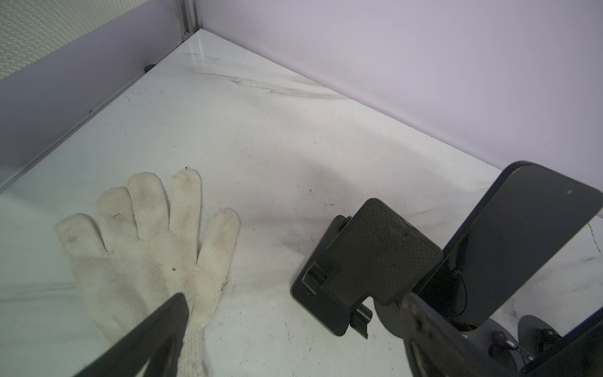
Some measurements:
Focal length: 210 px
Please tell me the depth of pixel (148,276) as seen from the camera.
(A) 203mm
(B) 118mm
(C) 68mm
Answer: (A)
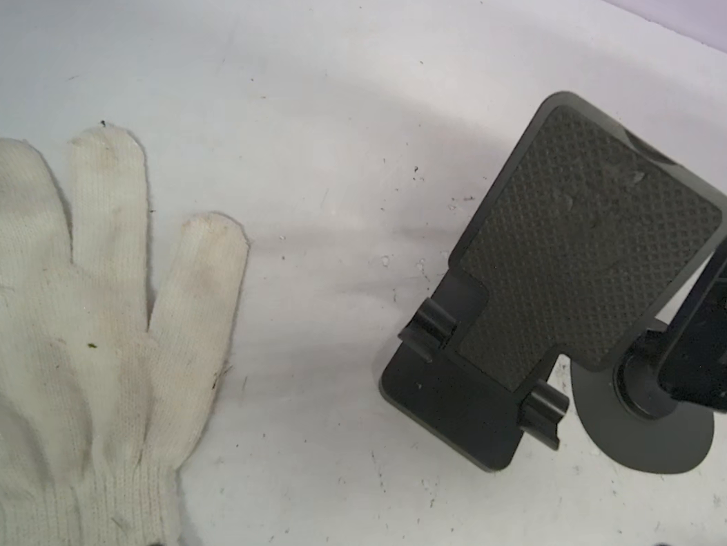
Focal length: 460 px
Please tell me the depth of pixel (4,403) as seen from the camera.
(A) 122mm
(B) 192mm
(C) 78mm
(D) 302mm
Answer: (B)
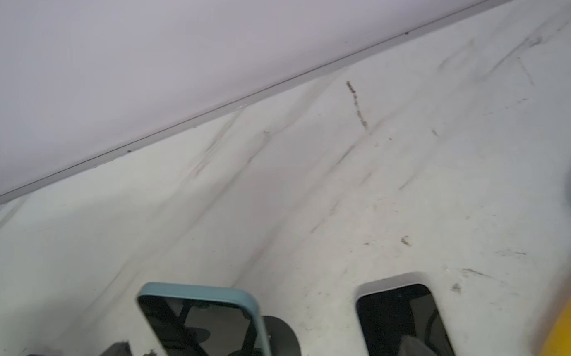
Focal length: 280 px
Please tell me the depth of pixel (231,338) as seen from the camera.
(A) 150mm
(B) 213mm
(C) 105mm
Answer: (A)
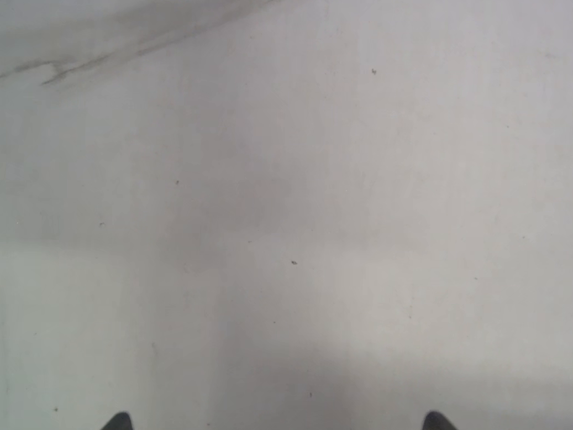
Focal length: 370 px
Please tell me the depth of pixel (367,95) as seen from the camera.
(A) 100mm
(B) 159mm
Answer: (B)
